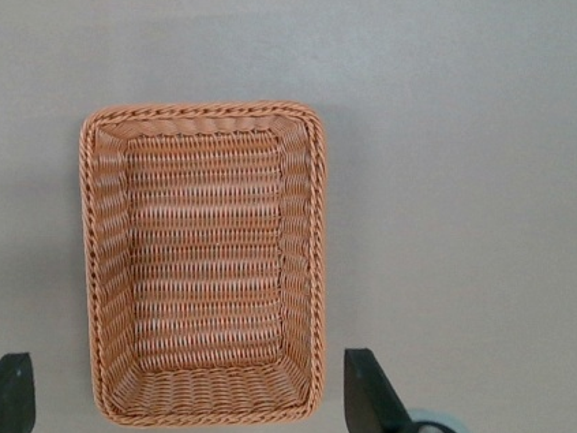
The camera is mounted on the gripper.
> How wide does the basket measure?
A. 169 mm
B. 338 mm
C. 239 mm
C.
> Distance of the basket from the lens?
A. 264 mm
B. 578 mm
C. 391 mm
B.
